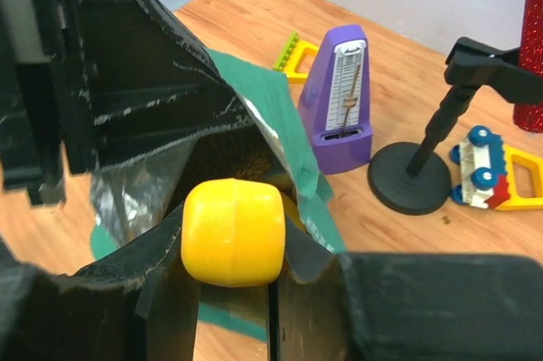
The estimated depth of the yellow scoop from the camera is 8 cm.
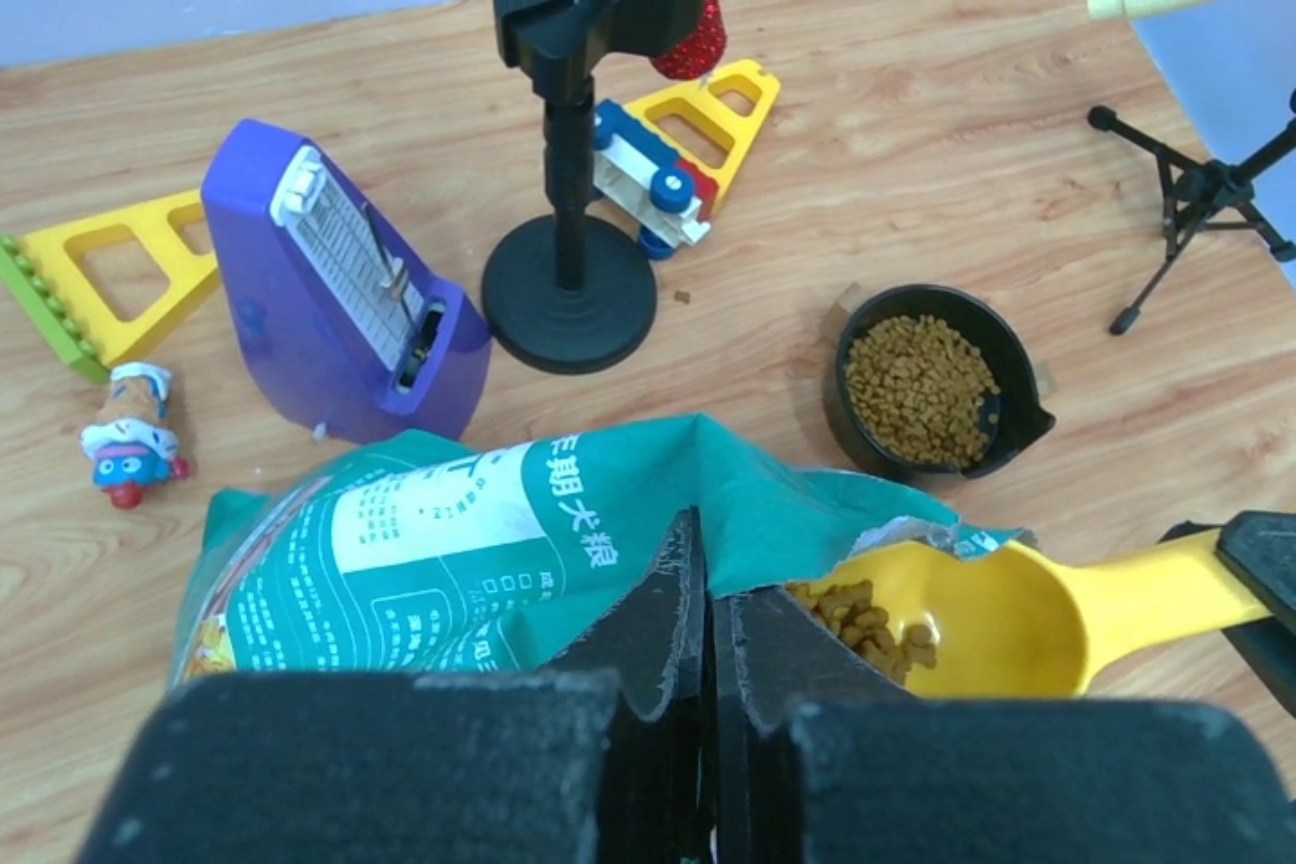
The estimated depth of the purple metronome from the camera is 33 cm.
